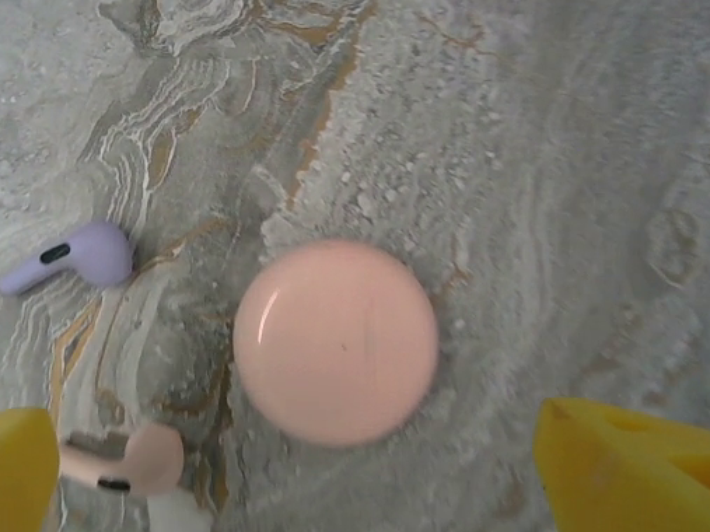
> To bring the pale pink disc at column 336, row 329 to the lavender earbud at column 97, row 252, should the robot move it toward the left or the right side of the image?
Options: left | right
left
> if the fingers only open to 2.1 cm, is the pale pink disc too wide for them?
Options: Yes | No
Yes
